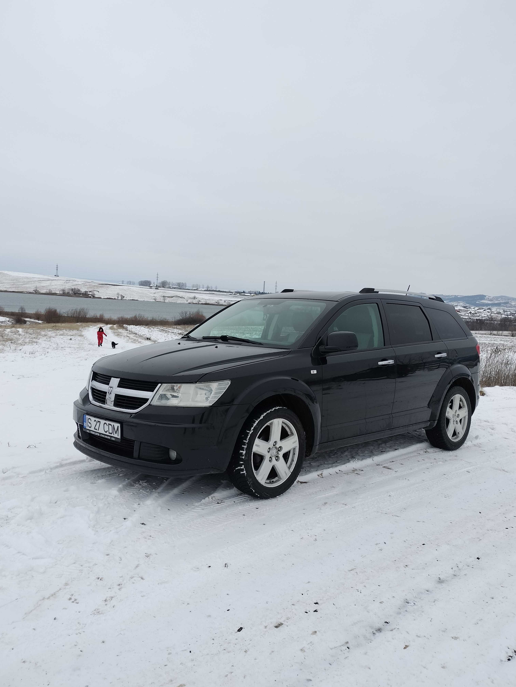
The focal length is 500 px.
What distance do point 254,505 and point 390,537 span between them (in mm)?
1093

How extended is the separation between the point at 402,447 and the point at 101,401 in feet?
11.6

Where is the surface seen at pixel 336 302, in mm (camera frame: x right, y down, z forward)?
(791, -415, 5066)

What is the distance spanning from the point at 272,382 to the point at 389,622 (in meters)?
2.00

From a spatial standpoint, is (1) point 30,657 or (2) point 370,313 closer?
(1) point 30,657

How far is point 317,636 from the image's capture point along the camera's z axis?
2501mm

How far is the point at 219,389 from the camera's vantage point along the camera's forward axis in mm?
3950

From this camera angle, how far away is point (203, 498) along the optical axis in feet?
13.6

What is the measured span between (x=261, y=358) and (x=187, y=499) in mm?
1316

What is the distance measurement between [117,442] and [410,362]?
3151mm

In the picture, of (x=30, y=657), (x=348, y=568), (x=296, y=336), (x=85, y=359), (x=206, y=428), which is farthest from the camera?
(x=85, y=359)

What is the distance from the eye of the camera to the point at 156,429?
150 inches

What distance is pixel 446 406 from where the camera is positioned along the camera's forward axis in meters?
5.88

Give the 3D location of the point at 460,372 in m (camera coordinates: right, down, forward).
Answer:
(2.41, 0.35, 6.02)

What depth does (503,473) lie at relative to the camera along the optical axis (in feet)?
16.9

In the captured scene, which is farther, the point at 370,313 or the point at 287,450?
the point at 370,313

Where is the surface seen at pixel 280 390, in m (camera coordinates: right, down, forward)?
(0.18, 0.40, 4.21)

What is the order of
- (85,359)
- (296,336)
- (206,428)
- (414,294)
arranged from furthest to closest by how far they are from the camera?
(85,359), (414,294), (296,336), (206,428)

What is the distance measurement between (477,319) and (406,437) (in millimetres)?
61293

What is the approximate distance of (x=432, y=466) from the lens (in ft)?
17.2

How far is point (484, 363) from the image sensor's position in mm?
16973

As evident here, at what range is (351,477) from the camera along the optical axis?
15.9 ft

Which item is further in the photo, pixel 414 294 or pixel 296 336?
pixel 414 294
